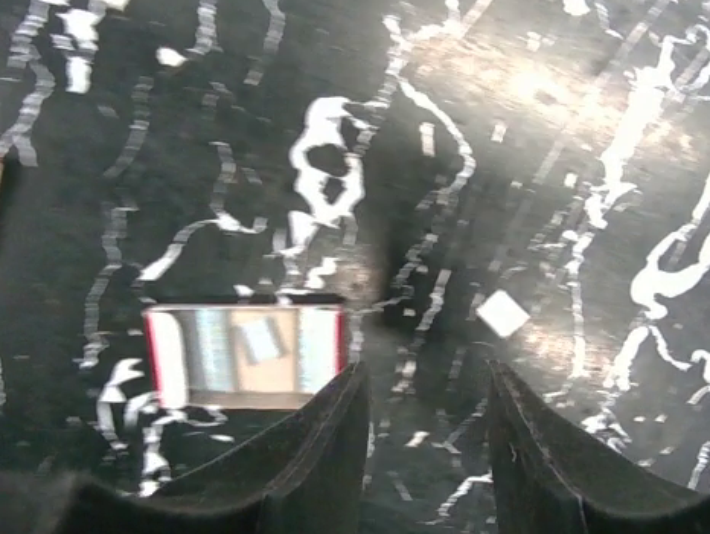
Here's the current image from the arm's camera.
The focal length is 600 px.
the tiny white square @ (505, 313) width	0.7in
